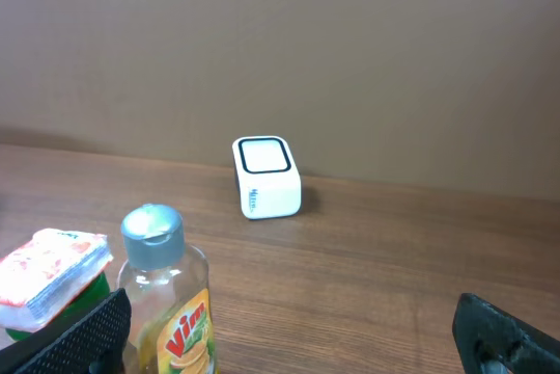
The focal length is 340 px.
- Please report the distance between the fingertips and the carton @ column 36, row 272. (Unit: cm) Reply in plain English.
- The straight-line distance between the gripper tips and the carton @ column 36, row 272 is 20.3 centimetres.
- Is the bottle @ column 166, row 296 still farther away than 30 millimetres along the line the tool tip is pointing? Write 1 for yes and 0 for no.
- 1
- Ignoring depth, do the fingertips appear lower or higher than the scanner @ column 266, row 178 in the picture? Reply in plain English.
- In the picture, the fingertips appear lower than the scanner @ column 266, row 178.
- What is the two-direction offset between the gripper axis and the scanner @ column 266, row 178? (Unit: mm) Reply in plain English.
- The sideways and vertical offset from the gripper's axis to the scanner @ column 266, row 178 is 40 millimetres left and 119 millimetres down.
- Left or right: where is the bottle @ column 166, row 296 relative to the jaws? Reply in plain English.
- For alignment with the bottle @ column 166, row 296, the direction of travel is left.
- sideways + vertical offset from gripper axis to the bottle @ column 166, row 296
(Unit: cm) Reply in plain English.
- The alignment correction needed for the bottle @ column 166, row 296 in the gripper frame is 7.1 centimetres left and 6.4 centimetres down.
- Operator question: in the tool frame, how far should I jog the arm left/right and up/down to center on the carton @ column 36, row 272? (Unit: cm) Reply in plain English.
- In the gripper's frame, pointing the fingers straight at the carton @ column 36, row 272 calls for a shift of 16.4 centimetres left and 6.8 centimetres down.
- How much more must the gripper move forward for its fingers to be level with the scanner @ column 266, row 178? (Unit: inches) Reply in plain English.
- To be level with the scanner @ column 266, row 178, the gripper must still advance 14.7 inches.
